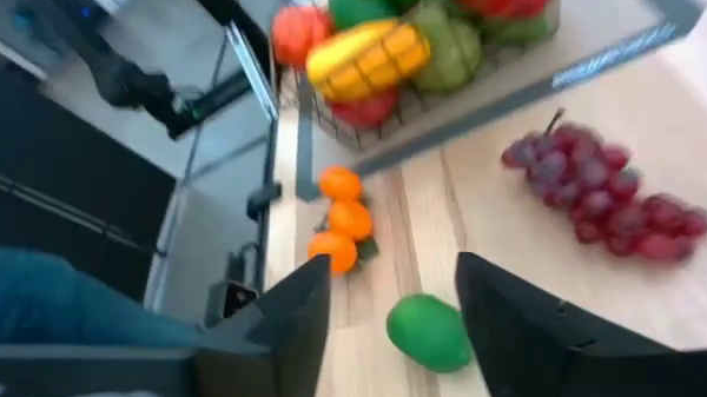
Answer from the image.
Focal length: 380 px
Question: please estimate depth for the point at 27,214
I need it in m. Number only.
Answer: 1.705

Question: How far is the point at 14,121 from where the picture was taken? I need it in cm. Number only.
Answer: 177.8

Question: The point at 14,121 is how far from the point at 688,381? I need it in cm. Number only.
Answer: 240.5

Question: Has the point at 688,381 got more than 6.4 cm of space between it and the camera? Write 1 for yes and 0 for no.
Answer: 0

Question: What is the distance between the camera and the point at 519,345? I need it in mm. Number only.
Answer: 72

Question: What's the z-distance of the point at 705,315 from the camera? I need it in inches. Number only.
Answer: 8.4

